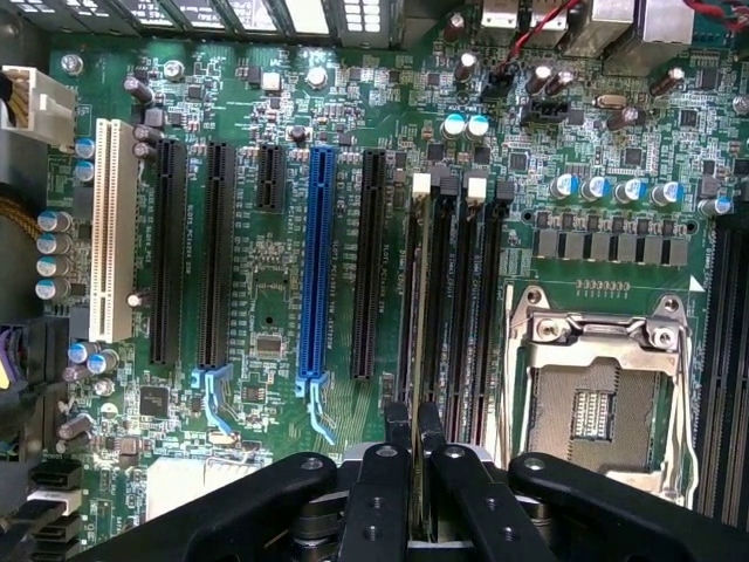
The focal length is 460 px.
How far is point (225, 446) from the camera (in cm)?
19.2
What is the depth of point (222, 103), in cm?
18.5
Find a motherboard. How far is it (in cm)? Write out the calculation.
Location: (349, 233)
Opposite edges: (37, 292), (713, 249)
Apparent size = √((713 - 37)² + (292 - 249)²) = 677 px
Real size ≈ 27.1 cm
Distance = focal length × real size / apparent size = 460 × 27.1 / 677 = 18.4 cm
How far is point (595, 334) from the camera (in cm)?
18.1
